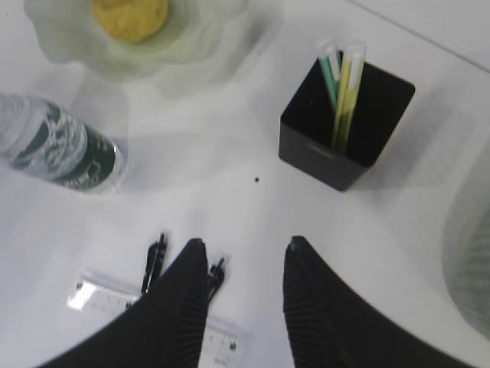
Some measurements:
<question>What's the depth of the pen holder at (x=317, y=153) in this frame? I need it in cm. Reply in plain English.</question>
<answer>Its depth is about 28.8 centimetres.</answer>
<question>What's the depth of the plate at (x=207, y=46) in this frame? I need it in cm. Reply in plain English.</question>
<answer>Its depth is about 41.0 centimetres.</answer>
<question>What's the depth of the ruler in this frame? I need it in cm. Reply in plain English.</question>
<answer>Its depth is about 35.4 centimetres.</answer>
<question>What's the depth of the pear in this frame? I need it in cm. Reply in plain English.</question>
<answer>Its depth is about 37.2 centimetres.</answer>
<question>Checking alignment with the pear: does the arm go left or right? Reply in plain English.</question>
<answer>Looks like left.</answer>
<question>Give the two-axis move, ignoring depth, that centers the gripper on the ruler. I need it in cm. Reply in plain English.</question>
<answer>That's 13.5 centimetres left and 18.0 centimetres down.</answer>
<question>In which direction and by how much should the end effector translate sideways to align with the pen holder? I need it in cm. Reply in plain English.</question>
<answer>Looks like 6.0 centimetres right.</answer>
